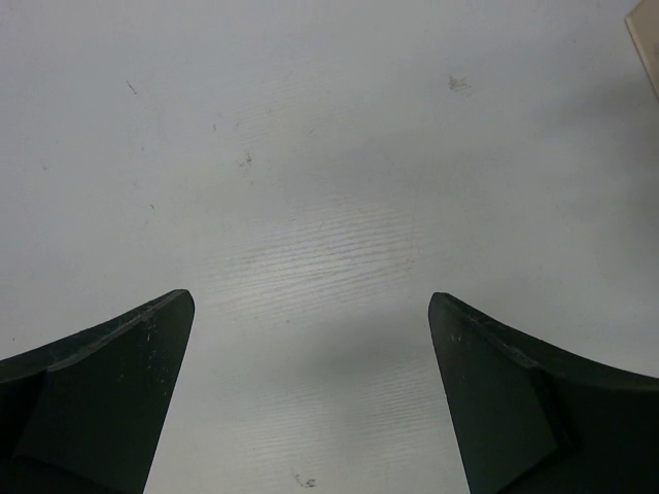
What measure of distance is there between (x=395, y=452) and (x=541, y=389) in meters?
0.280

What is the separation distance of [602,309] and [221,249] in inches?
12.42

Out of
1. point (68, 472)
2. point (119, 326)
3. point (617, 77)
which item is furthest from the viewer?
point (617, 77)

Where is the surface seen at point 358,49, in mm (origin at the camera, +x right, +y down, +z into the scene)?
(30, -181, 356)

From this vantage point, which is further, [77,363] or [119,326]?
[119,326]

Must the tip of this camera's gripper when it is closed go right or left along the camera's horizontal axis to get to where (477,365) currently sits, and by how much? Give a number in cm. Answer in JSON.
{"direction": "right", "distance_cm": 4.5}

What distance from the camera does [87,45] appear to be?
37.7 cm

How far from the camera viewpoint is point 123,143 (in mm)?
363

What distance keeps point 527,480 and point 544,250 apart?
28.6 centimetres

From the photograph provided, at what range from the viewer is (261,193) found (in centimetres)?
34.9

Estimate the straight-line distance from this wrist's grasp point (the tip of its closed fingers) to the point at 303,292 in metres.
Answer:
0.189

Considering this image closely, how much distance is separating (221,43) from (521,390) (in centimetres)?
38.5

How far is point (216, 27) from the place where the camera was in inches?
14.52

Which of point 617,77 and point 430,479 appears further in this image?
point 617,77

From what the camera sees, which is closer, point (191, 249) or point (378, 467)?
point (378, 467)

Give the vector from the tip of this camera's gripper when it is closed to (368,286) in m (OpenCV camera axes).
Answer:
(0.041, 0.010, 0.184)

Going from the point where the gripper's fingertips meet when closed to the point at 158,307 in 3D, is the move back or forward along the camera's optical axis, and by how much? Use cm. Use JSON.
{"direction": "back", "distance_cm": 2.7}

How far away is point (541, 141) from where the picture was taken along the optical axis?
1.103 ft

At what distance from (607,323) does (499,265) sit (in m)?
0.095

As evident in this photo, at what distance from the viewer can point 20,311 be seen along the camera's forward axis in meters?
0.354

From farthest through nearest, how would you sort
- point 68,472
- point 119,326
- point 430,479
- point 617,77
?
point 617,77 > point 430,479 > point 119,326 > point 68,472

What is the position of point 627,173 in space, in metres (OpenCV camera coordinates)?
(0.250, -0.066, 0.328)

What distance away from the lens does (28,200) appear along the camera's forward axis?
1.196 feet

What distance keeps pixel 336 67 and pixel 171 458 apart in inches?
14.31

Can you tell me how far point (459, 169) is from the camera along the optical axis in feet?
1.111

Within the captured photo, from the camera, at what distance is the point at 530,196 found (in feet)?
1.089

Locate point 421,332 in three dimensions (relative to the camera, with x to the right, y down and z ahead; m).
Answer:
(0.078, 0.065, 0.327)
